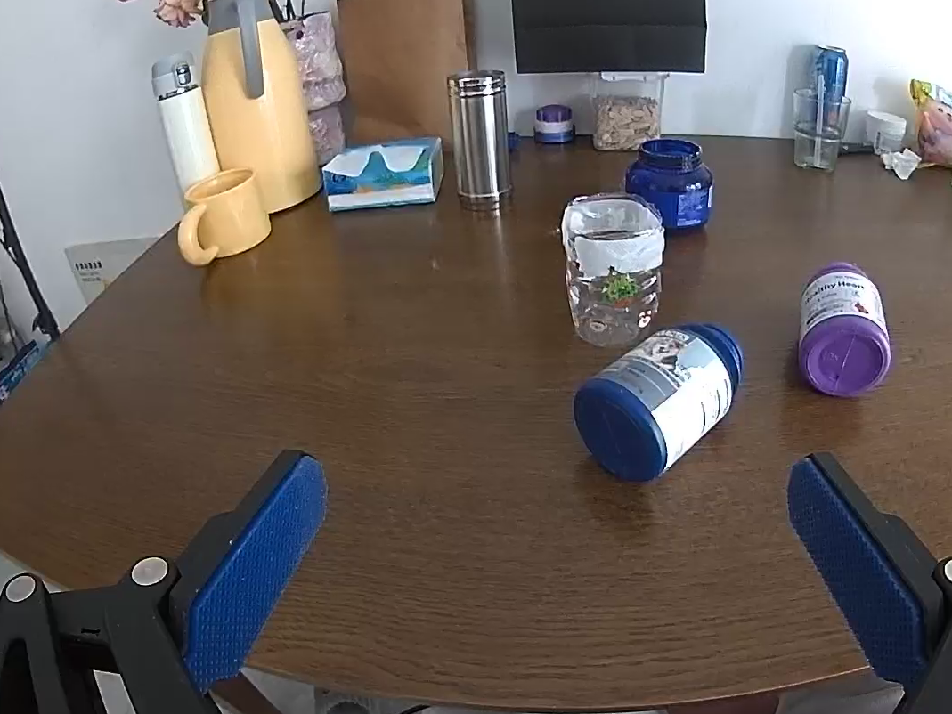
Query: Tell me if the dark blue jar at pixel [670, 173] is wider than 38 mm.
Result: yes
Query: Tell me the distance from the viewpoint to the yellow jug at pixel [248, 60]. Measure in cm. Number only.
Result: 50.3
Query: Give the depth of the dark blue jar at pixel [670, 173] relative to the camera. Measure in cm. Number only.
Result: 49.9
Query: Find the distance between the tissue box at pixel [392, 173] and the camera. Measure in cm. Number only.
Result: 58.7
